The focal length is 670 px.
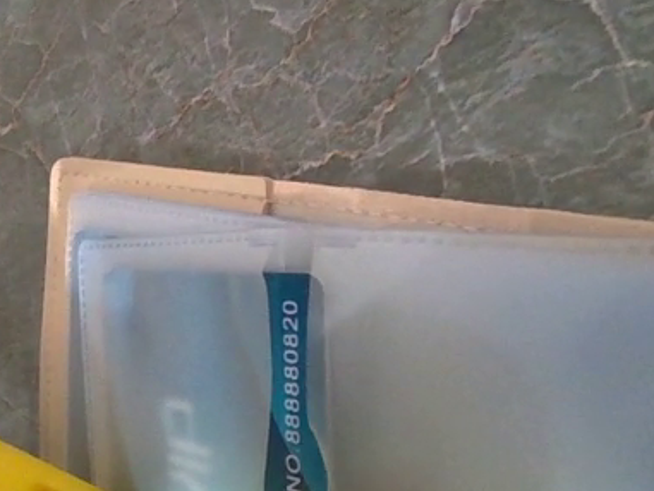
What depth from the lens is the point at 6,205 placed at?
173mm

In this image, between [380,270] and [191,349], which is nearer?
[380,270]

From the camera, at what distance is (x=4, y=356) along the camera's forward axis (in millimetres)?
170

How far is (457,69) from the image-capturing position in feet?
0.315

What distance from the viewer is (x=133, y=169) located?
0.140 metres

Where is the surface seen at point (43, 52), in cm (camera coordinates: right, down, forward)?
(-6.9, -4.7, 16.6)

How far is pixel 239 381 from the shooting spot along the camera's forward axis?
111 millimetres

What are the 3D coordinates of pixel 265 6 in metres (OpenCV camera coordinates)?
(-0.011, -0.041, 0.120)

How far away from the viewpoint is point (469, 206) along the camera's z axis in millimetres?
93

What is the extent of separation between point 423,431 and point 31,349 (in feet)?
0.366

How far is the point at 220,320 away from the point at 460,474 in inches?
1.94

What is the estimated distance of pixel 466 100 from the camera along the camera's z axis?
0.095 m

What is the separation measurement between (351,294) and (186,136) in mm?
52

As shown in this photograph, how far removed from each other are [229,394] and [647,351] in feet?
0.217

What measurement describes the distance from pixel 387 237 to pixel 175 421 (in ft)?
0.180

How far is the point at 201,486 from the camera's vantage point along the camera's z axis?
116 millimetres

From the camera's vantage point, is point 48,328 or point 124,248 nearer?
point 124,248

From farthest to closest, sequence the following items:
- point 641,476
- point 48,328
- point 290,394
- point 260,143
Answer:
point 48,328, point 260,143, point 290,394, point 641,476

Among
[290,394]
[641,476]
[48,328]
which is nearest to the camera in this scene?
[641,476]

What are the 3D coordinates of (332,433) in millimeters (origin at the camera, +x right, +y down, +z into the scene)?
(1, 28, 99)

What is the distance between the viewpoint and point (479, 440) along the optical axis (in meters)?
0.086

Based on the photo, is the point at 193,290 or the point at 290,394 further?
the point at 193,290

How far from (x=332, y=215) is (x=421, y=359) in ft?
0.092
